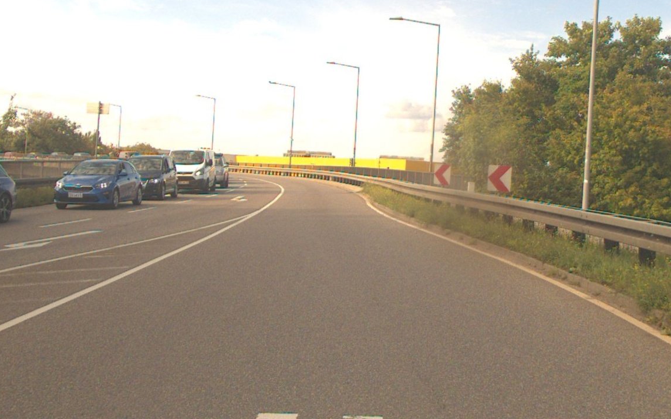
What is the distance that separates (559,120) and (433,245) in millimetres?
27348

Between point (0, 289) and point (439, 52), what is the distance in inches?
1589

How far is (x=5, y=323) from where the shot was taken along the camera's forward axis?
8.80m

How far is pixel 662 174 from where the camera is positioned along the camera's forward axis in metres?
34.6

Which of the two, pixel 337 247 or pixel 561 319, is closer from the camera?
pixel 561 319

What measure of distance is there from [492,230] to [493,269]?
397 centimetres

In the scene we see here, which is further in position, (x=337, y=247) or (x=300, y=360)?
(x=337, y=247)

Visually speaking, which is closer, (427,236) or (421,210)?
(427,236)

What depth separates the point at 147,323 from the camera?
888cm

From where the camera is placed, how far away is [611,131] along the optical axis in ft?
112

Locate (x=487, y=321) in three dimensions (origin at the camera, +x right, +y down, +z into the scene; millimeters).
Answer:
(1462, 1022, 9129)

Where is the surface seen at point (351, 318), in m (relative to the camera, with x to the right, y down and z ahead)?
(0.15, 1.00, 9.20)

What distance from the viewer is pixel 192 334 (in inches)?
324

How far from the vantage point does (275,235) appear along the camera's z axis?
19328 millimetres

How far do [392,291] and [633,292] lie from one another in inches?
107

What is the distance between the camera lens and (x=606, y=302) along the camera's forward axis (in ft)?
34.5

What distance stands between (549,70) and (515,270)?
113 feet

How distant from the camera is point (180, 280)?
12057 mm

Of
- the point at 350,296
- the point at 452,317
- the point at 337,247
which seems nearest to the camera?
the point at 452,317

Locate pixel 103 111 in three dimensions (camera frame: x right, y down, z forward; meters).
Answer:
(-9.50, -3.83, 38.82)

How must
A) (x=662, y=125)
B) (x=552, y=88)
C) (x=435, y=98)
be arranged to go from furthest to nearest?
(x=435, y=98) → (x=552, y=88) → (x=662, y=125)

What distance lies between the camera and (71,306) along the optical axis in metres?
9.72

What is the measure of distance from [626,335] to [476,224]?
956 cm
